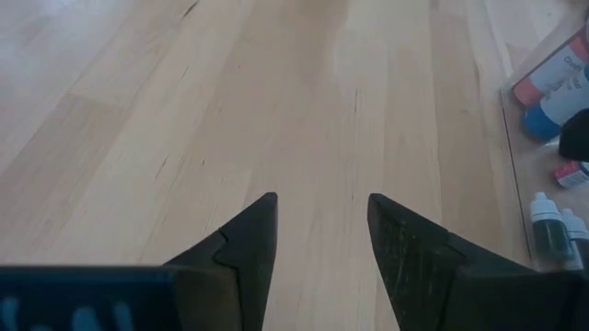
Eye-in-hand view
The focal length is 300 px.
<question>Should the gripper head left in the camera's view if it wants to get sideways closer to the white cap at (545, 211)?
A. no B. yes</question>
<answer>A</answer>
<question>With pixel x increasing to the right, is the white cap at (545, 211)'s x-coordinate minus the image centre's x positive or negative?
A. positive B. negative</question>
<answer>A</answer>
